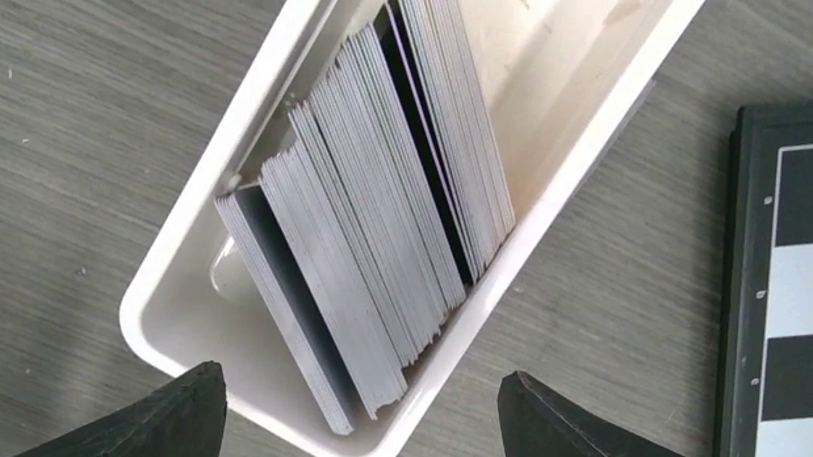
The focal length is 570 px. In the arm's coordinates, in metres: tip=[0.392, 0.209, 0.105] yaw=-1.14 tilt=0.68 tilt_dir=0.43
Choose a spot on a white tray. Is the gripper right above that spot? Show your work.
White tray: pixel (571, 50)
Spot straight below the gripper: (362, 347)
Gap right in the image ≈ 0.077 m
Gap up in the image ≈ 0.101 m
Image right, in the arm's axes = (cos(yaw), sin(yaw)) = (cos(-1.14), sin(-1.14)) = (0.418, -0.909)
Image up, in the arm's axes = (-sin(yaw), cos(yaw)) = (0.909, 0.418)
Move = gap right · image right + gap up · image up = 0.077 · (0.418, -0.909) + 0.101 · (0.909, 0.418) = (0.124, -0.028) m
Goal = tip + move = (0.392, 0.209) + (0.124, -0.028) = (0.516, 0.181) m
Length of the move = √(0.124² + (-0.028)²) = 0.127 m
Lined up (within 0.02 m)? 0.127 ≥ 0.02, so no
